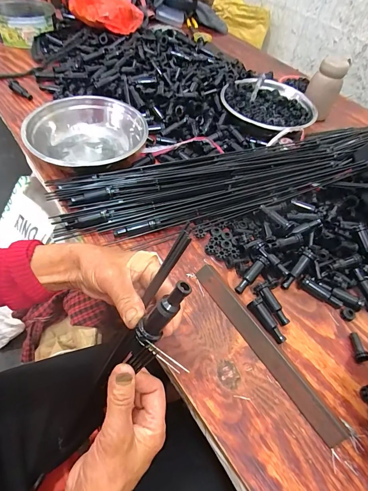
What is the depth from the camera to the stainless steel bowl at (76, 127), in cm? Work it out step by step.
Edges: (20, 134), (148, 128)
True size across the view: about 24.8 cm
Size in the image = sqrt((148 - 20)^2 + (134 - 128)^2) = 128 px
Focal length: about 300 px
Depth = focal length * true size / size in the image = 300 * 24.8 / 128 = 58.1 cm
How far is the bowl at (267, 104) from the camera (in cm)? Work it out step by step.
Edges: (221, 90), (316, 121)
True size across the view: about 24.7 cm
Size in the image = sqrt((316 - 221)^2 + (121 - 90)^2) = 100 px
Depth = focal length * true size / size in the image = 300 * 24.7 / 100 = 74.1 cm
